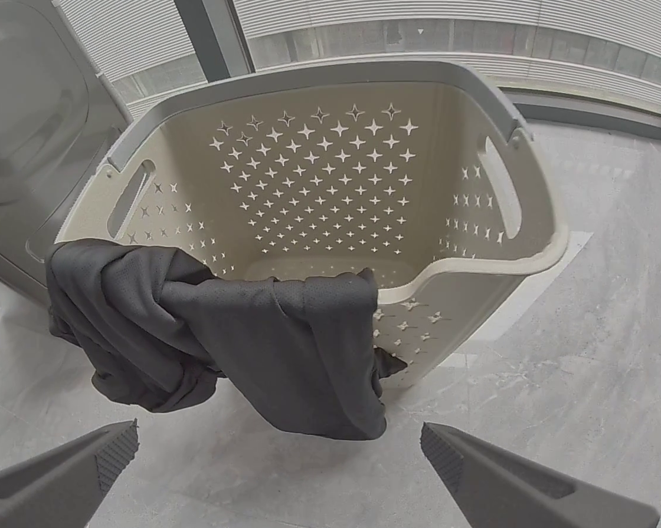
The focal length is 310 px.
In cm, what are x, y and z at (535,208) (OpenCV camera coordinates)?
(13.4, -3.6, 18.4)

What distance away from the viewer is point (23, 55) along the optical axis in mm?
240

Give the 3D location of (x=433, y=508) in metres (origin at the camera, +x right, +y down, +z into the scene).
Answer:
(0.154, 0.326, 0.343)

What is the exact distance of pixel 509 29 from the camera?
2.113ft

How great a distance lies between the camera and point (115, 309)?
181 mm

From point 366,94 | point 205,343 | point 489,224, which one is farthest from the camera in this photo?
point 366,94

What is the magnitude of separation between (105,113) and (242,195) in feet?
1.019

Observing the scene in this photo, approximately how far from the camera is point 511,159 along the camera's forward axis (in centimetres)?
21.9

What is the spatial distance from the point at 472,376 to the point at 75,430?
0.719 metres

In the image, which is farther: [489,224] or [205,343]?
[489,224]

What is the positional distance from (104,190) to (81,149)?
243mm

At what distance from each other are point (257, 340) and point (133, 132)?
0.276m

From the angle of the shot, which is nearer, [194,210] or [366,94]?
[366,94]

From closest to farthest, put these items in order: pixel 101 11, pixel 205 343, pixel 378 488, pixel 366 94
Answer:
pixel 205 343
pixel 366 94
pixel 378 488
pixel 101 11

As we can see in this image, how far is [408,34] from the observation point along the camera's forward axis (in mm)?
687

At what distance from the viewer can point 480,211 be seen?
288 mm

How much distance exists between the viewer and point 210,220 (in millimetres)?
441

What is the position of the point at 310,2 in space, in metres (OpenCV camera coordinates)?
(-0.021, -0.648, 0.622)

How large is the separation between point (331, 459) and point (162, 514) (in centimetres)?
28.6

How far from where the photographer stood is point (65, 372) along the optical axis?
19.01 inches

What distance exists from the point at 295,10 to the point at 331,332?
82.0 cm

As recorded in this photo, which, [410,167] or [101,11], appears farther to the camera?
[101,11]

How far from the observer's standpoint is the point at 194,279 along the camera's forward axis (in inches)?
8.81
